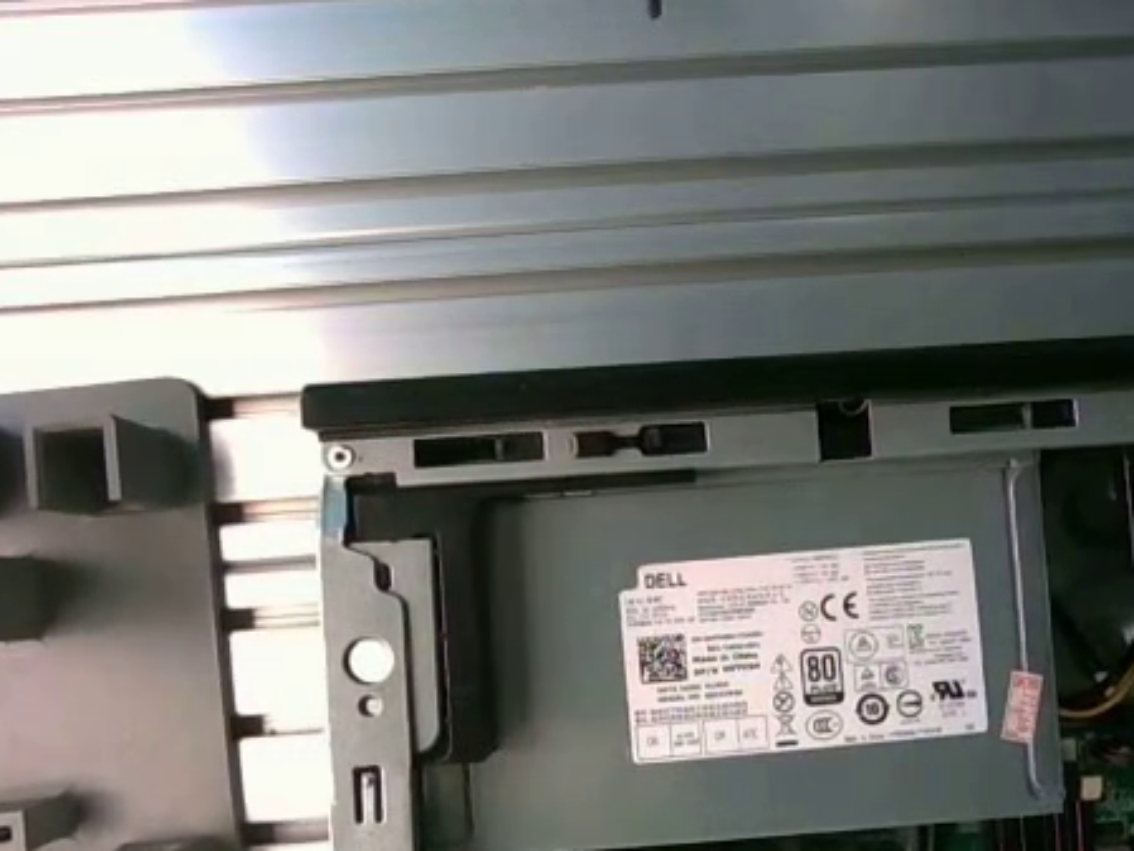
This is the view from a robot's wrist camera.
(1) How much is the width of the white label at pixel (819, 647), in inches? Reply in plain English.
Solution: The estimated width of the white label at pixel (819, 647) is 1.6 in.
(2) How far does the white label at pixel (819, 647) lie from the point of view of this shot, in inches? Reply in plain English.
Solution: The camera is separated from the white label at pixel (819, 647) by 8.5 in.
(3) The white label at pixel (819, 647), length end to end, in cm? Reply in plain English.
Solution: At its longest, the white label at pixel (819, 647) measures roughly 7.7 cm.
